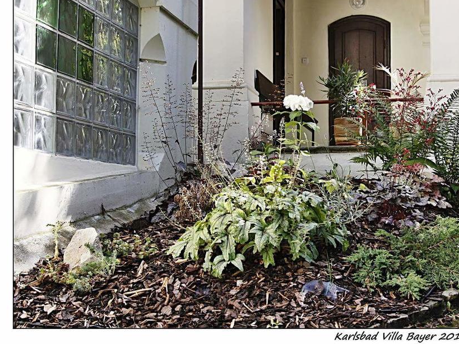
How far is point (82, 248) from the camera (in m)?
3.082
